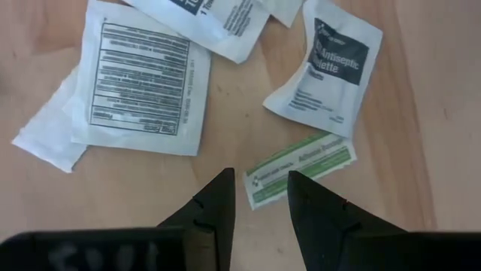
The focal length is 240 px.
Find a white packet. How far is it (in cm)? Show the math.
Pixel: (139, 101)
Opposite edges: (131, 148), (152, 19)
Span in pixels = √((152 - 131)² + (148 - 19)²) = 131 px
Physical span ≈ 5.4 cm
Depth = focal length × physical span / span in pixels = 240 × 5.4 / 131 = 9.9 cm
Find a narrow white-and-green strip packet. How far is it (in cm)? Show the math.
Pixel: (323, 153)
Opposite edges: (246, 191), (349, 140)
Span in pixels = √((349 - 246)² + (191 - 140)²) = 115 px
Physical span ≈ 5.9 cm
Depth = focal length × physical span / span in pixels = 240 × 5.9 / 115 = 12.3 cm
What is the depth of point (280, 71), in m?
0.113
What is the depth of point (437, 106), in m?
0.135
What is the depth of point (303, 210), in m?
0.086
